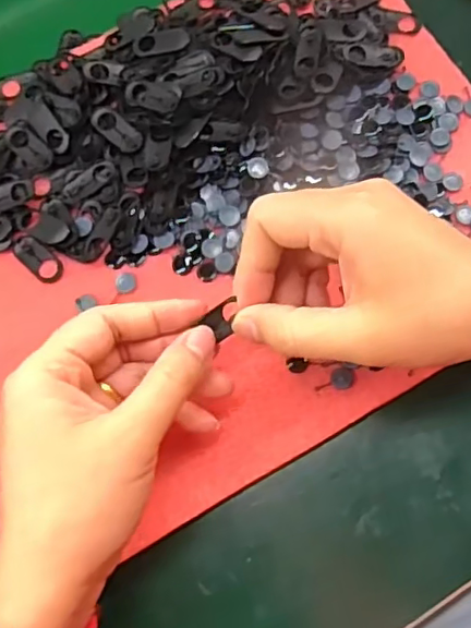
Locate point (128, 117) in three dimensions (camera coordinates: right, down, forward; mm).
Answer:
(-56, -106, 340)

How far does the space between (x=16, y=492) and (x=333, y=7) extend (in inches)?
11.70

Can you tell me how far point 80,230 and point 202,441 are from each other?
4.99 inches

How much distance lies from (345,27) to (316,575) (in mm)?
288

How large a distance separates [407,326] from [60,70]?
253mm

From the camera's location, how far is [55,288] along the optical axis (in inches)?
13.26

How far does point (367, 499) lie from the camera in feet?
0.965

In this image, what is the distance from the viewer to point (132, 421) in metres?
0.242

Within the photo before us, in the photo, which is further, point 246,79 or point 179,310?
point 246,79

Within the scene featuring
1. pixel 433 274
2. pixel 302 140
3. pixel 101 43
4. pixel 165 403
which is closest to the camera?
pixel 433 274

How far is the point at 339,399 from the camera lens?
0.980ft

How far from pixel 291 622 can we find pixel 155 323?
15.0 cm

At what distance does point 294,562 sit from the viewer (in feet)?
0.966

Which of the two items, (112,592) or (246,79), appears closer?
(112,592)

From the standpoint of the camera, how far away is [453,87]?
33.4 cm

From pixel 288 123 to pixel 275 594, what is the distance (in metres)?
0.236

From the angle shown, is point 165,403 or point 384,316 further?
point 165,403

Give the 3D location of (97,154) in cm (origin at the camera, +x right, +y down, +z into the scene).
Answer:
(-7.3, -8.7, 34.5)

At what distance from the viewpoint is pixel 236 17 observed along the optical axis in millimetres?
348

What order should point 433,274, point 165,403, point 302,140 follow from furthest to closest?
point 302,140 → point 165,403 → point 433,274

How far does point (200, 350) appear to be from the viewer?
0.270 meters

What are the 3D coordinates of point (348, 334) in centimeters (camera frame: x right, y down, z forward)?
(4.3, 0.7, 23.1)

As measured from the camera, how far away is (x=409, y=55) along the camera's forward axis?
13.49 inches
